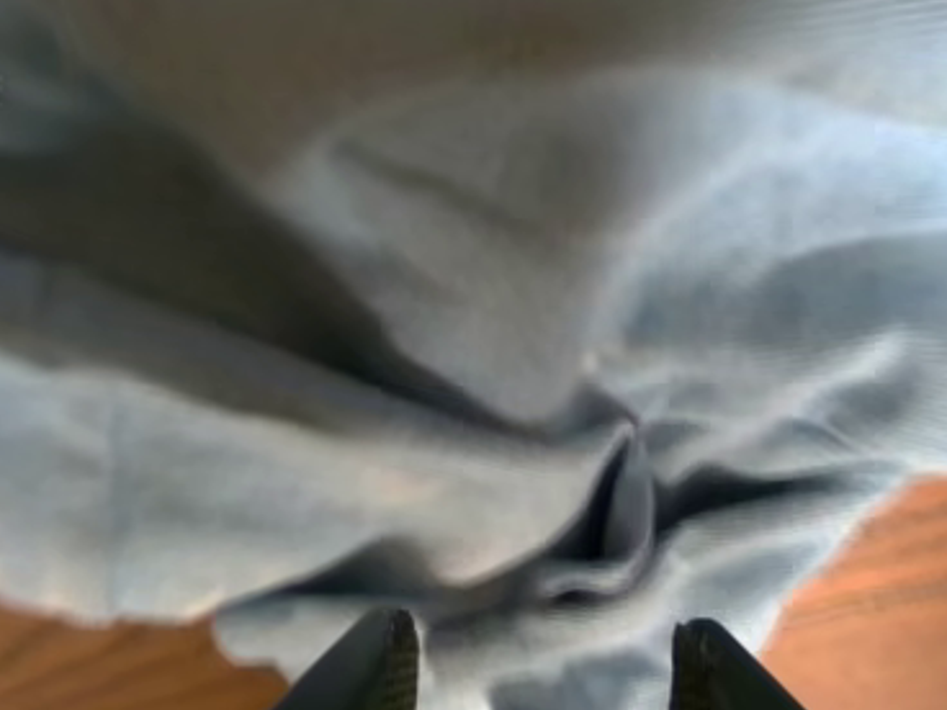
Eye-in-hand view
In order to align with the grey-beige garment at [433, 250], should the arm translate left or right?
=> left
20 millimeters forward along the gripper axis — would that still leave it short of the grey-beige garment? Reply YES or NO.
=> YES
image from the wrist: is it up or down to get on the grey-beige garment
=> up
